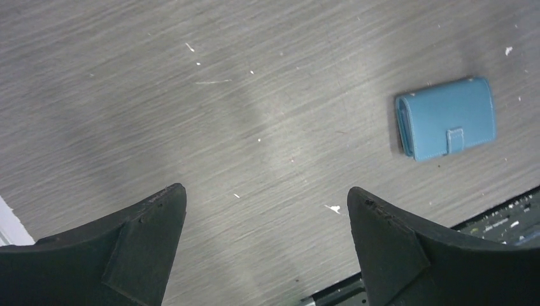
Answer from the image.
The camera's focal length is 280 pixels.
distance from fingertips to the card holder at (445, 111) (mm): 261
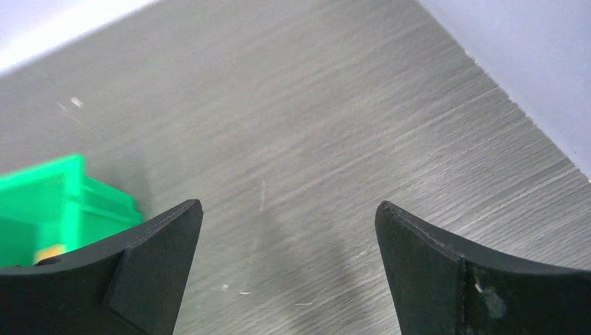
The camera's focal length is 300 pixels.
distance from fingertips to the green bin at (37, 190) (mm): 211
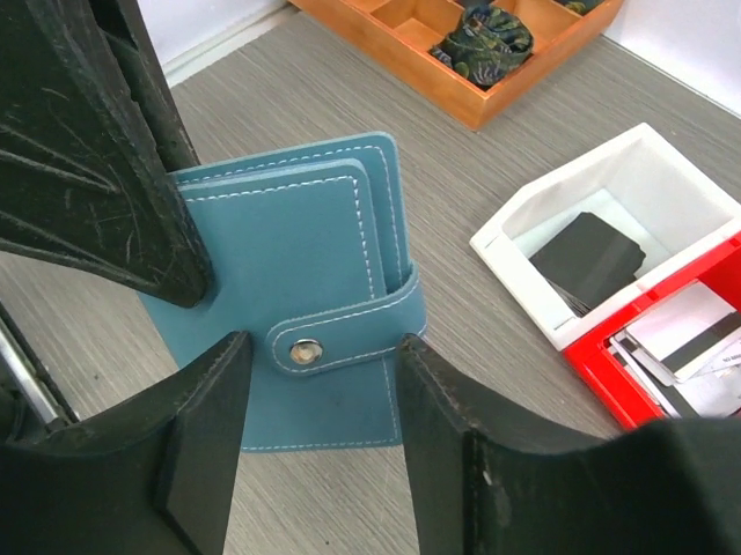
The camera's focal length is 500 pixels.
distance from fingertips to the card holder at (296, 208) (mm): 44
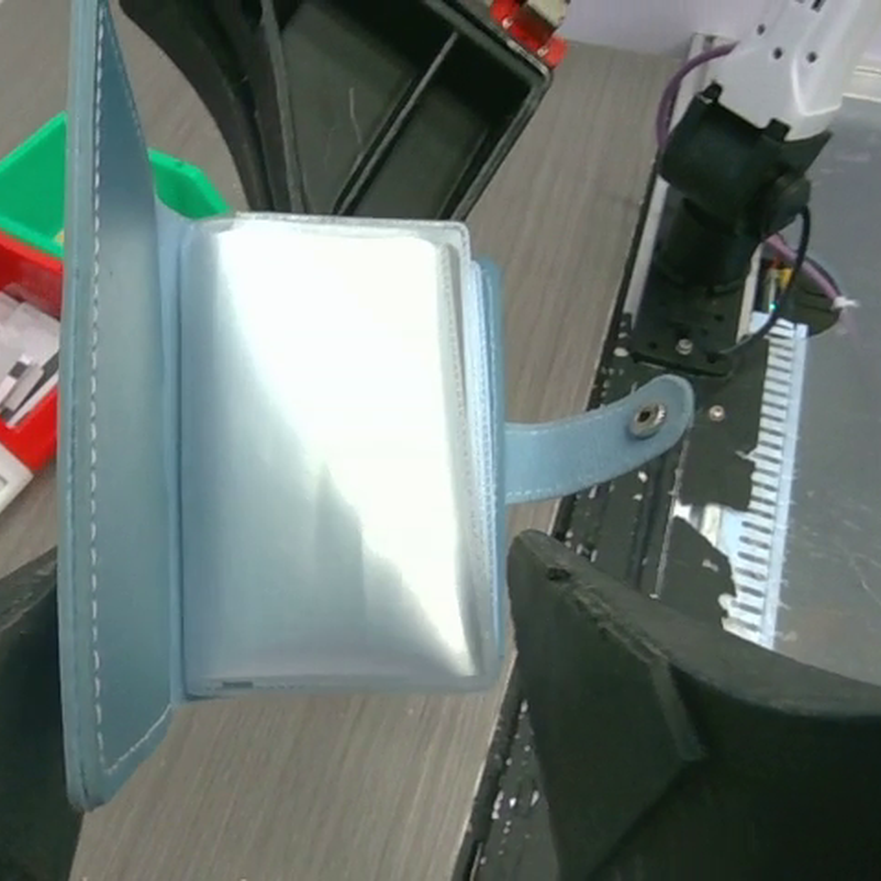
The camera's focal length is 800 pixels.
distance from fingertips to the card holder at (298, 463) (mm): 15
